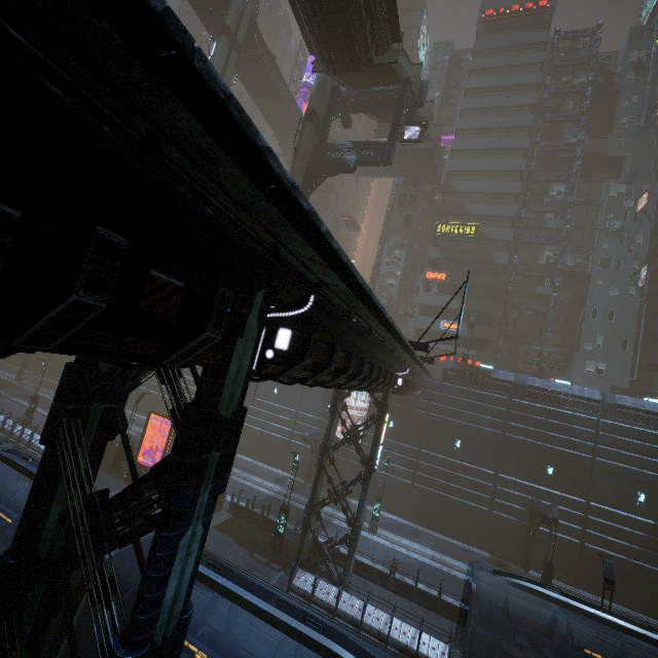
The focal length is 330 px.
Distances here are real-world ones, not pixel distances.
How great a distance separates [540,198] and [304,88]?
38.3m

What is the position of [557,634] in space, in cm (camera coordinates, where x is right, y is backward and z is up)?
(812, -1167, -1085)

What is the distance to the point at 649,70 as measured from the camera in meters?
39.6

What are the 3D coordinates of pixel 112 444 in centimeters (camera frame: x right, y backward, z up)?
(-1677, -2550, -896)

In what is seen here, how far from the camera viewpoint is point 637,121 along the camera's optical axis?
3906 centimetres

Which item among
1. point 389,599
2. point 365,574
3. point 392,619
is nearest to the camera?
point 392,619

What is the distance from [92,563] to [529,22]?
212 ft

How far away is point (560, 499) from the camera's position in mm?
24328

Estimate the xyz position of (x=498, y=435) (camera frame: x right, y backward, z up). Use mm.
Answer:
(13615, -26484, -8566)

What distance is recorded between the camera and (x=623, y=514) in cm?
2298

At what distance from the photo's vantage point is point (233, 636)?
27.2ft

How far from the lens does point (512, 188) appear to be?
39.3m

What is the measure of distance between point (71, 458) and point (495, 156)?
163 feet

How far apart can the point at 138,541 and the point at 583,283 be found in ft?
162

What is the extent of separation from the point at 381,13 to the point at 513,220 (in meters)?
29.5

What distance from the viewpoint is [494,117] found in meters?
41.9

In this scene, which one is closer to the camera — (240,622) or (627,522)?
(240,622)

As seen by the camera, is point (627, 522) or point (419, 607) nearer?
point (419, 607)

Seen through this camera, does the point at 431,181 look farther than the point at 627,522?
Yes

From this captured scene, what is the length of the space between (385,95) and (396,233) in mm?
20150

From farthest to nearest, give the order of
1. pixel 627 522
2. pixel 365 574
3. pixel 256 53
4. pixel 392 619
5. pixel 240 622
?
pixel 256 53 > pixel 627 522 > pixel 365 574 > pixel 392 619 > pixel 240 622

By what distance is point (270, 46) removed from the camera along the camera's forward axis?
7369 cm

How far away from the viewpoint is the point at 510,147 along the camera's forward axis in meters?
40.4
